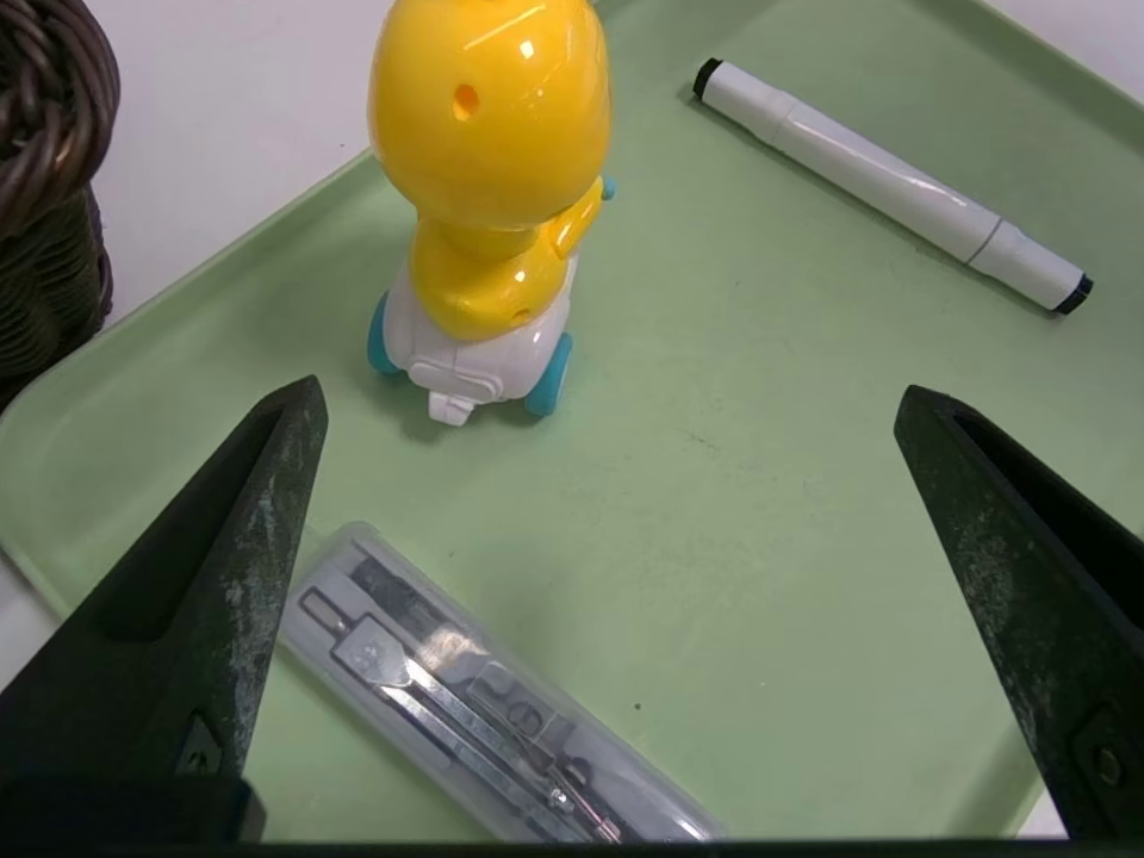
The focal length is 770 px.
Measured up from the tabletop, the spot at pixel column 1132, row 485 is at 0.0 centimeters.
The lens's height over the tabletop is 21.4 centimeters.
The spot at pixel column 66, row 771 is 14.5 centimeters above the tabletop.
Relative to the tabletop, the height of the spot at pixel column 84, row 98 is 9.9 centimeters.
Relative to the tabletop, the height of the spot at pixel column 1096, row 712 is 13.6 centimeters.
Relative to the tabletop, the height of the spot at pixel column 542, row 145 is 10.1 centimeters.
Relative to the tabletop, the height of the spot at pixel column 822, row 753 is 0.0 centimeters.
